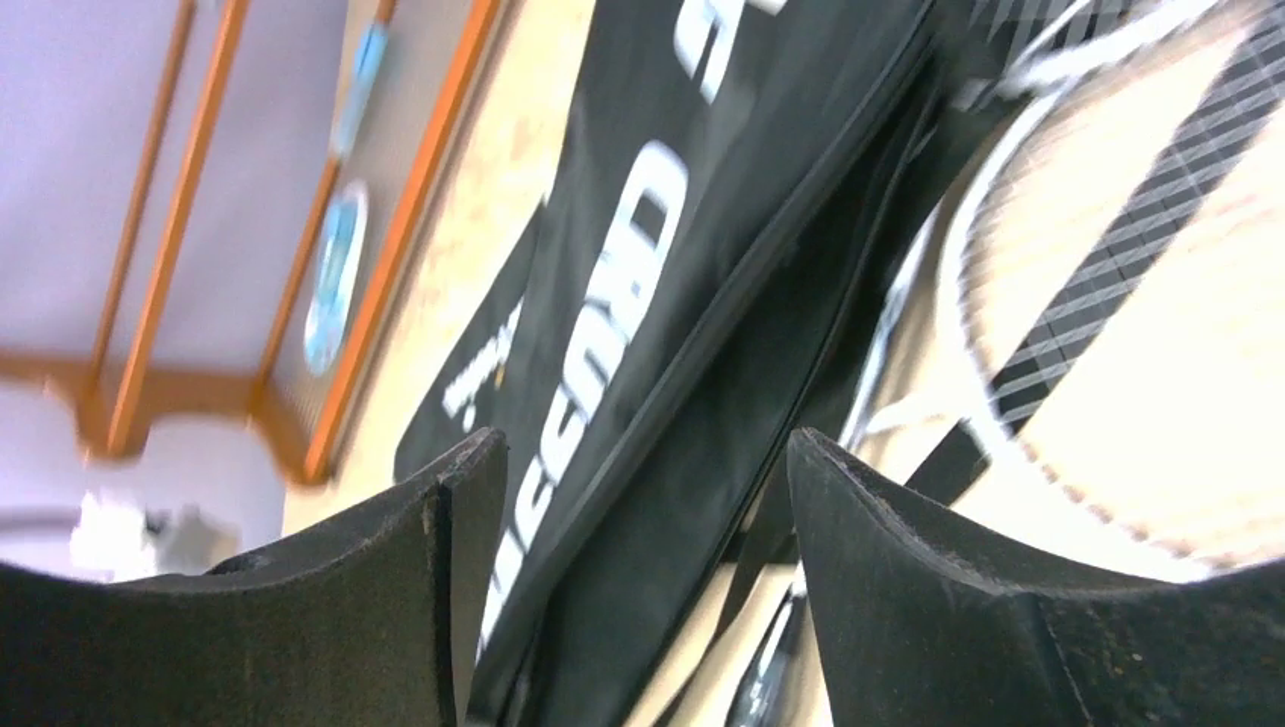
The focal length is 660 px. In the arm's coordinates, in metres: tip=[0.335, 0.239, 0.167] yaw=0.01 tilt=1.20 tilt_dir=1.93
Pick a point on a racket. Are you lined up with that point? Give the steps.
Racket: pixel (1073, 405)
Going straight down, the gripper lands at: (908, 461)
Error right in the picture ≈ 0.059 m
Error up in the picture ≈ 0.017 m
Picture right, in the arm's axes = (cos(yaw), sin(yaw)) = (cos(0.01), sin(0.01)) = (1.000, 0.010)
Picture up, in the arm's axes = (-sin(yaw), cos(yaw)) = (-0.010, 1.000)
Move = error right × picture right + error up × picture up = 0.059 × (1.000, 0.010) + 0.017 × (-0.010, 1.000) = (0.059, 0.018) m
Goal = tip + move = (0.335, 0.239) + (0.059, 0.018) = (0.394, 0.257) m
Length of the move = √(0.059² + 0.018²) = 0.062 m
Lined up (within 0.02 m)? 0.062 ≥ 0.02, so no
